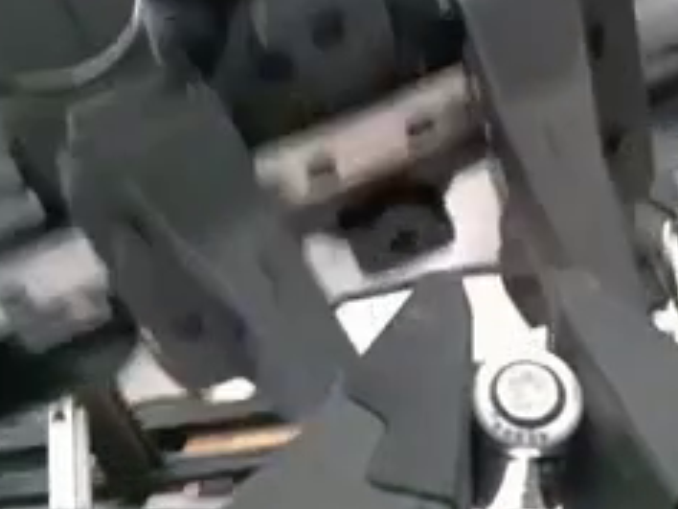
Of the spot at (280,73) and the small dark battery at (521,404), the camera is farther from the spot at (280,73).
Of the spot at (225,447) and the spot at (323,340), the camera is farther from the spot at (225,447).
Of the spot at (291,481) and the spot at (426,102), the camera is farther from the spot at (426,102).
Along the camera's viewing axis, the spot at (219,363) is 7 inches out.
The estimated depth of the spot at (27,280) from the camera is 7 inches.
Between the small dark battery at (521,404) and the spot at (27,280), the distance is 5 inches.
